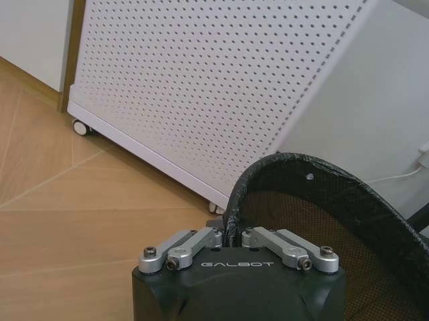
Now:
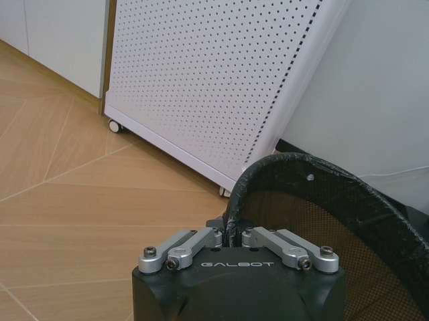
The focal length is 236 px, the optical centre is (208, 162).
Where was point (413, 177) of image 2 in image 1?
[386, 186]
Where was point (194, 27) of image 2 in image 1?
[192, 18]
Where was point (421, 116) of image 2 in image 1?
[400, 129]
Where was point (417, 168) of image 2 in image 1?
[391, 178]
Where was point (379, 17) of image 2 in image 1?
[372, 28]
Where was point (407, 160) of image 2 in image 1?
[383, 170]
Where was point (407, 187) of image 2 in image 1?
[381, 195]
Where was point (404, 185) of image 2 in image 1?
[378, 193]
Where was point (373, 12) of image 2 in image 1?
[367, 23]
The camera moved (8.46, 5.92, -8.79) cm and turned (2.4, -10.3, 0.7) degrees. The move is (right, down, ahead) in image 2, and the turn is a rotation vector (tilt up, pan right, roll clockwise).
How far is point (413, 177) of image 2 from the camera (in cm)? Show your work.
In image 1: (386, 186)
Lens distortion: small
With the camera's turn undone = (386, 186) rotated by (-2.4, 10.3, -0.7) degrees = (466, 198)
Parallax in x = 466 − 413 = 53 px
Pixels from centre = 466 − 208 = 258 px
Depth = (focal length × move right − pixels from centre × move ahead) / parallax = (236 × 8.46 − 258 × (-8.79)) / 53 = (1996.56 − (-2267.82)) / 53 = 4264.38 / 53 = 80.5 cm
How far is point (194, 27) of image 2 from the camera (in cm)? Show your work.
In image 1: (192, 18)
Lens distortion: small
With the camera's turn undone = (192, 18) rotated by (-2.4, 10.3, -0.7) degrees = (233, 31)
Parallax in x = 233 − 194 = 39 px
Pixels from centre = 233 − 208 = 25 px
Depth = (focal length × move right − pixels from centre × move ahead) / parallax = (236 × 8.46 − 25 × (-8.79)) / 39 = (1996.56 − (-219.75)) / 39 = 2216.31 / 39 = 56.8 cm
